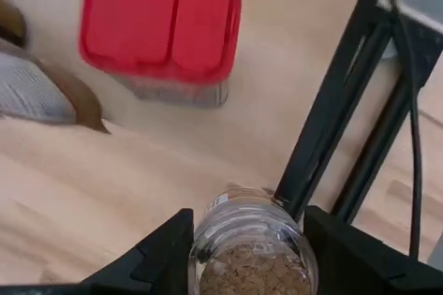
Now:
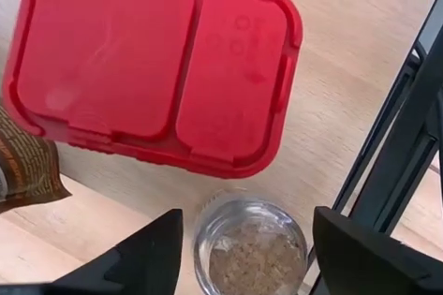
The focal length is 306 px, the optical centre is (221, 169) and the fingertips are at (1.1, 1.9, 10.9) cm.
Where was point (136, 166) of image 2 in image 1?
[156, 110]
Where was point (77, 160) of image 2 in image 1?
[118, 111]
